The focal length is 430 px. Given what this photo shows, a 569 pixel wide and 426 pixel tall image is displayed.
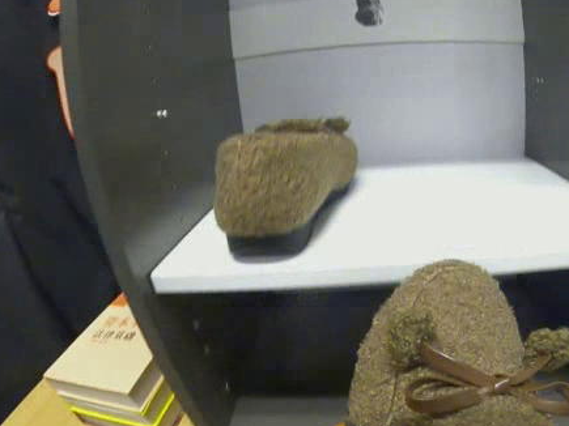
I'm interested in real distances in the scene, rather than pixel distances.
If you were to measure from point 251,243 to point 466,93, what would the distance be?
342mm

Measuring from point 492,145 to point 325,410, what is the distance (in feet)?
1.254

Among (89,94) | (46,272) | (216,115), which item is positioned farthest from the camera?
(46,272)

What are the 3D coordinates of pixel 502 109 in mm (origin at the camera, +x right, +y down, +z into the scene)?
(246, -145, 439)

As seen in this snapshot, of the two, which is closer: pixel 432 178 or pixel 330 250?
pixel 330 250

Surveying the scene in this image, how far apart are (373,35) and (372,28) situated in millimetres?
11

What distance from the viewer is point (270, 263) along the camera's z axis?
0.810ft

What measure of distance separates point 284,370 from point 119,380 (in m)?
0.196

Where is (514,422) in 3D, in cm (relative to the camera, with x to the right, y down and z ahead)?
(6.5, 7.0, 9.8)

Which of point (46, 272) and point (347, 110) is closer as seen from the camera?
point (347, 110)

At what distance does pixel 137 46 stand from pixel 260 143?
0.133 m

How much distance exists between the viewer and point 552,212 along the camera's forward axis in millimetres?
267

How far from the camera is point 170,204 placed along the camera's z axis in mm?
313

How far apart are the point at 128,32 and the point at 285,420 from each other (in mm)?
379

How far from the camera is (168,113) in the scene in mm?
317

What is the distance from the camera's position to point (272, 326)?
0.493 m

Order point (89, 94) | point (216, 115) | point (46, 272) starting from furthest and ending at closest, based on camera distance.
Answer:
point (46, 272), point (216, 115), point (89, 94)

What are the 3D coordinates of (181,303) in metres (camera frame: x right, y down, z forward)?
(-0.081, 0.078, 0.318)

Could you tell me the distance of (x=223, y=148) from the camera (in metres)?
0.251

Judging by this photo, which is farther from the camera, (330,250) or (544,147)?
(544,147)

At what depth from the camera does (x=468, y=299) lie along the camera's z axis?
145mm

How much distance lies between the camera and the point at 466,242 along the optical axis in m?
0.239

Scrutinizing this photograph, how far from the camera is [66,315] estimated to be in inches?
34.22
